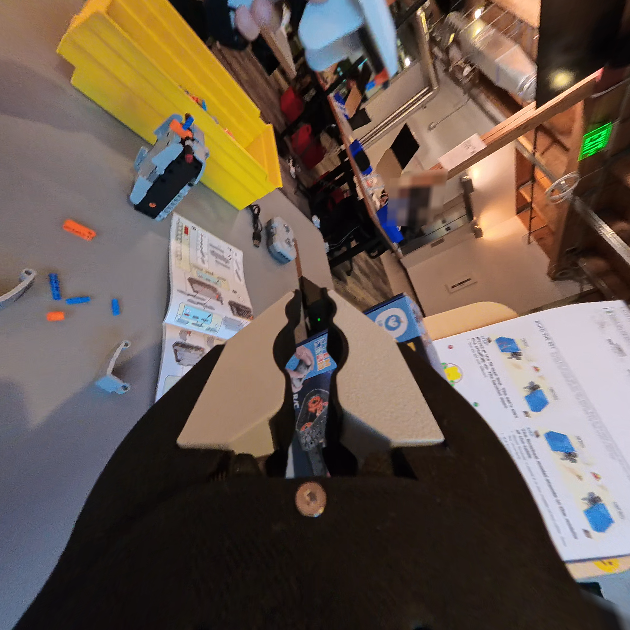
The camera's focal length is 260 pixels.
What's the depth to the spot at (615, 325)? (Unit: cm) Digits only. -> 40.7
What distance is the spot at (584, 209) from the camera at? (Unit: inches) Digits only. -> 140.8
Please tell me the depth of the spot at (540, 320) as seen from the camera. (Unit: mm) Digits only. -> 390
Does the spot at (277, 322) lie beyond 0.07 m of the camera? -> yes
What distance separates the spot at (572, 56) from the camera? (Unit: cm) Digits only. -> 233.9
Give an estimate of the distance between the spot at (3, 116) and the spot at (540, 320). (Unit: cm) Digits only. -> 67.3
